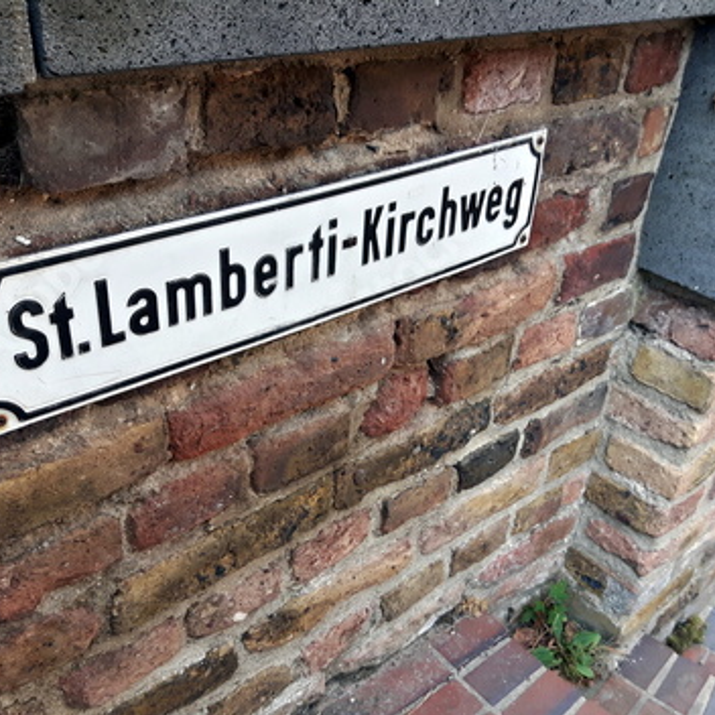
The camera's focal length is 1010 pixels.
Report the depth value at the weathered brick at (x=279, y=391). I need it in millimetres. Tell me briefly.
965 millimetres.
